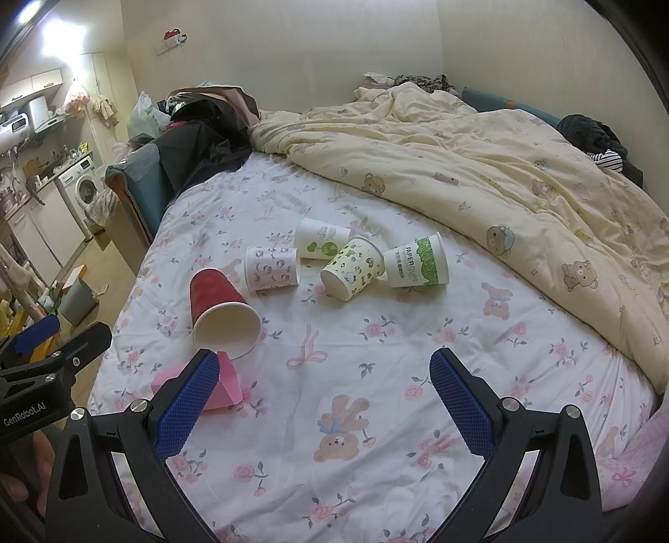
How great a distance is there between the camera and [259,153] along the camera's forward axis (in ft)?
2.986

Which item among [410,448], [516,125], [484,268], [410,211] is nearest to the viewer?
[410,448]

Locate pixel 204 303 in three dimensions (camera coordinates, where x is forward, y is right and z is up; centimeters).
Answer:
(27.1, -13.6, -3.0)

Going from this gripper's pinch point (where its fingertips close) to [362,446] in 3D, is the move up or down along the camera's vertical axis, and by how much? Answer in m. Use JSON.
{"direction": "down", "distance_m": 0.127}

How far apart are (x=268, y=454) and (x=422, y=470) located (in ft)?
0.510

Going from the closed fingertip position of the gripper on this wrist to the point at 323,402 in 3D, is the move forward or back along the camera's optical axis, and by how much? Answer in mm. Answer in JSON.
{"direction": "forward", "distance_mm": 124}

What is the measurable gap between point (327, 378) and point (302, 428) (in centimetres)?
6.5

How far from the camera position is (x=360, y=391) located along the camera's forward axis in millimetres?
258

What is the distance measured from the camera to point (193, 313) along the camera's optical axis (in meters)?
0.279

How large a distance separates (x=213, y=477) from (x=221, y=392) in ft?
0.328

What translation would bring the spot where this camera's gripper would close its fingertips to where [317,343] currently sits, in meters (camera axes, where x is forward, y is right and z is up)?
(0.182, -0.009, -0.045)

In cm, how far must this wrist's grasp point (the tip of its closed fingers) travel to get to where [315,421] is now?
15.7

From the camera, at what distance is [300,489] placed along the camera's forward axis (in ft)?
0.583

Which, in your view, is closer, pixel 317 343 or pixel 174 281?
pixel 317 343

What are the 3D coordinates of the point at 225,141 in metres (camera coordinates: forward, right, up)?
(1.002, -0.451, 0.625)

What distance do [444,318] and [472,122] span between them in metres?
0.770

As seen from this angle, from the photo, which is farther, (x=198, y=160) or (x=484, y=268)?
(x=198, y=160)

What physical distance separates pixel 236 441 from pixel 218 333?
127mm

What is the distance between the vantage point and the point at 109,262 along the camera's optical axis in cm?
140.3

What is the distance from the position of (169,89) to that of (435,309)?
1.871m

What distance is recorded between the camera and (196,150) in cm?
80.5

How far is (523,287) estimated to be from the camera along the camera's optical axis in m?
0.303

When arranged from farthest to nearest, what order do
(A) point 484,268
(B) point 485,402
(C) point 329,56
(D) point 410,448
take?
(C) point 329,56 → (A) point 484,268 → (D) point 410,448 → (B) point 485,402

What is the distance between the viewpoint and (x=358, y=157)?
21.48 inches

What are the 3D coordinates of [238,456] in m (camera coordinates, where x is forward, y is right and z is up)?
(0.211, -0.090, -0.188)

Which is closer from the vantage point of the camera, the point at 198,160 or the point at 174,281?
the point at 174,281

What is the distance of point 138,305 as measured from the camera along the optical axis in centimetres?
36.1
